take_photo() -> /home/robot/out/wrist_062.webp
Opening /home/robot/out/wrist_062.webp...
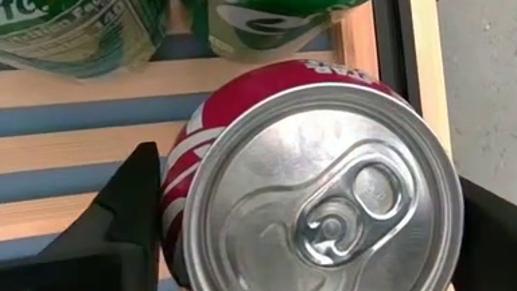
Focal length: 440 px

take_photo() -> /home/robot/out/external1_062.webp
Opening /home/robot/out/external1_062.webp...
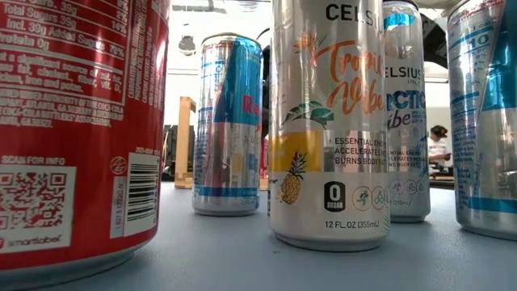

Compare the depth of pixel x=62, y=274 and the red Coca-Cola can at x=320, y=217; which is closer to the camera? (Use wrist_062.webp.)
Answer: Pixel x=62, y=274 is the nearer one.
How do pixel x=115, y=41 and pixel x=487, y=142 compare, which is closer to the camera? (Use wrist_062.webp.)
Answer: The nearer one is pixel x=115, y=41.
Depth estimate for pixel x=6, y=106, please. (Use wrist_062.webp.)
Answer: It's 17.8 cm away.
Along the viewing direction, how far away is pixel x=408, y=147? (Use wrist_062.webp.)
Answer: I'd estimate 8.2 cm.
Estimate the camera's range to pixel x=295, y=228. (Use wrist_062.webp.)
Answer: It's 8.0 cm away.
